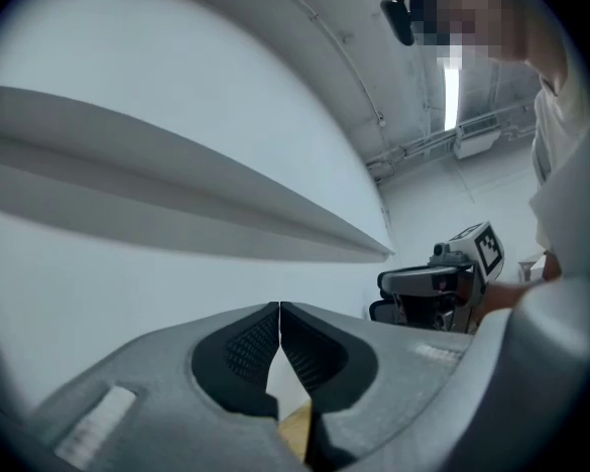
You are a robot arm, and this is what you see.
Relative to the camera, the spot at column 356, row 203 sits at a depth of 882 mm.
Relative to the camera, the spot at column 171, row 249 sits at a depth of 274 mm.
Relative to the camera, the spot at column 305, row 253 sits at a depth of 635 mm.
